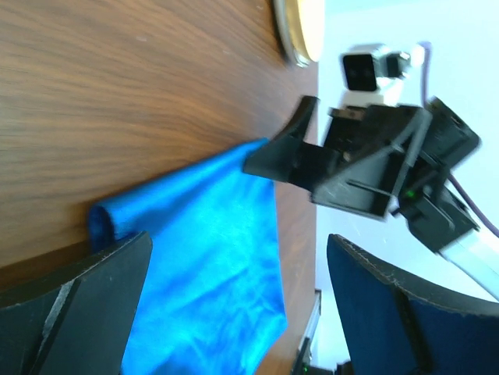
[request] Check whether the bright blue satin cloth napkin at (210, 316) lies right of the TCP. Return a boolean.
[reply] false
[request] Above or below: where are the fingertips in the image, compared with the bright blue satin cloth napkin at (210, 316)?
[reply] Above.
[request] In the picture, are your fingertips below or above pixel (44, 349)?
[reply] Above.
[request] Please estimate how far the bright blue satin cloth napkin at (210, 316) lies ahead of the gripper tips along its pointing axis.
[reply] Approx. 7 mm.
